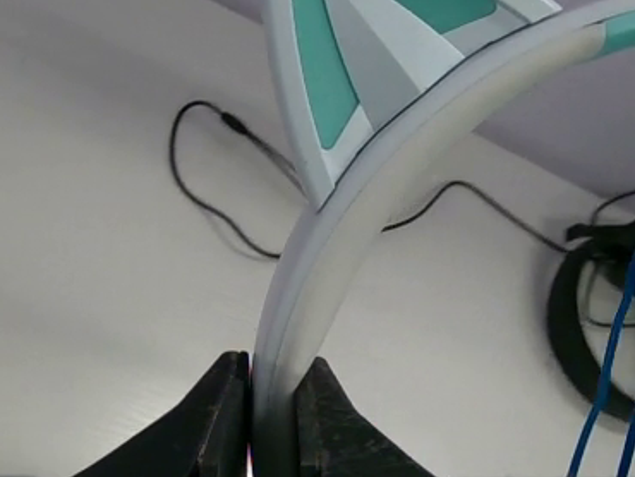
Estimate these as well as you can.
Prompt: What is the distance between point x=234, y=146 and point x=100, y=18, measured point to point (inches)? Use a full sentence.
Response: Measured point to point, point x=234, y=146 and point x=100, y=18 are 5.3 inches apart.

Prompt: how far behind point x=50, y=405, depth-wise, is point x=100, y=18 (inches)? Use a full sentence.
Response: Relative to point x=50, y=405, point x=100, y=18 is further back by 5.2 inches.

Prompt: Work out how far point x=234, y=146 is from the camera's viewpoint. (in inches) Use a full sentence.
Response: Point x=234, y=146 sits 19.5 inches from the camera.

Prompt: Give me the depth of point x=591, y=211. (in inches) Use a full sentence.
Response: Looking through the camera, point x=591, y=211 is about 24.8 inches away.

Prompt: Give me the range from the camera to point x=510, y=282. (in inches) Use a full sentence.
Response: The estimated depth of point x=510, y=282 from the camera is 21.7 inches.

